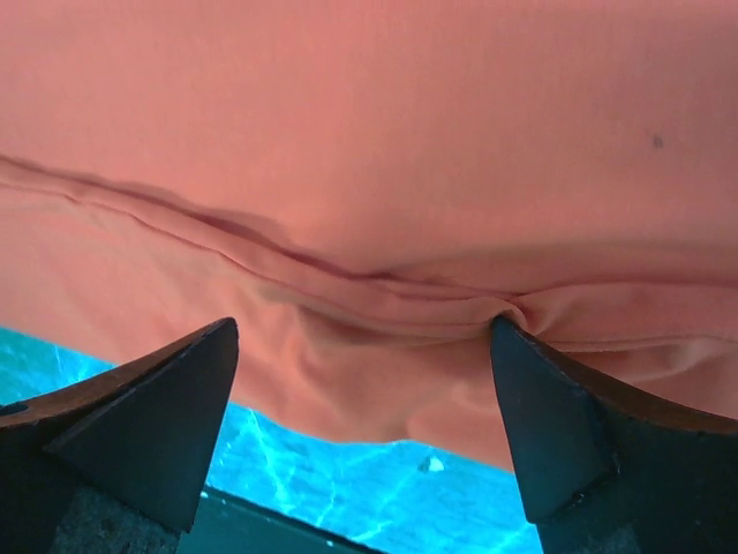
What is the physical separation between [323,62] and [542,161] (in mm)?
70

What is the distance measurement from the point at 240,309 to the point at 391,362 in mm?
64

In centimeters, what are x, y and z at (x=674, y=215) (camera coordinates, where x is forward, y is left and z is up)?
(12.1, -8.0, 1.6)

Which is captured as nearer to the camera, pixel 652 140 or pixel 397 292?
pixel 652 140

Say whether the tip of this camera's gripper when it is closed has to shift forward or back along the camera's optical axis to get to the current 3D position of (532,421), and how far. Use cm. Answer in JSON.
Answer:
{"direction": "back", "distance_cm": 4.1}

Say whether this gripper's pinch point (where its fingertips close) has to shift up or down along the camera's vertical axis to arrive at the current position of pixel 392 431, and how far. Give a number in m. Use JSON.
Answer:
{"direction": "down", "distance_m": 0.043}

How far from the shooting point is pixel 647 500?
2.46 inches

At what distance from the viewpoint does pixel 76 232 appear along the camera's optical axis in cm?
19.6

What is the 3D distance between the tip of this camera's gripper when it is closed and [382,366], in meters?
0.024

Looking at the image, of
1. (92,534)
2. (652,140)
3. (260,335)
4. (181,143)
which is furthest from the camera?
(260,335)

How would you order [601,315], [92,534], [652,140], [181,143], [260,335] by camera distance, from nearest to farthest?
[92,534], [652,140], [601,315], [181,143], [260,335]

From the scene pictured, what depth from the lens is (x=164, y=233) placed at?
6.89 inches

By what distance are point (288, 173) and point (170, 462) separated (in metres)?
0.094

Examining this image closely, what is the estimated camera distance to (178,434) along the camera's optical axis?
0.106 m

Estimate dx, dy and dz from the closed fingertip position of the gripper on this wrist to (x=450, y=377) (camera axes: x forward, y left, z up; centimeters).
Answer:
(1.0, -3.1, -1.8)

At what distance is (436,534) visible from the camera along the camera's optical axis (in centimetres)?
20.9

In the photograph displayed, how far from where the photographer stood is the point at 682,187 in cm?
11.7

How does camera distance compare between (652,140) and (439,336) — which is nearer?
(652,140)

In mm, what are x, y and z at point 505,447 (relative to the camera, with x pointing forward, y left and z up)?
(167, -47, -64)

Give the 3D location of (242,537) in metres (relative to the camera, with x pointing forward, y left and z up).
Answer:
(0.265, 0.080, -0.155)

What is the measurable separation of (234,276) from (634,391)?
136mm

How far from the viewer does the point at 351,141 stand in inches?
5.55

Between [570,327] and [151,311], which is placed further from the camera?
[151,311]

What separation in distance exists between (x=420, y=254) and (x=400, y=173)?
0.027 m

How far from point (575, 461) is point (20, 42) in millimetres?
223

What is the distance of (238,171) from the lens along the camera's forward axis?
15.9cm

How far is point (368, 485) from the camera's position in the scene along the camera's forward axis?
209 millimetres
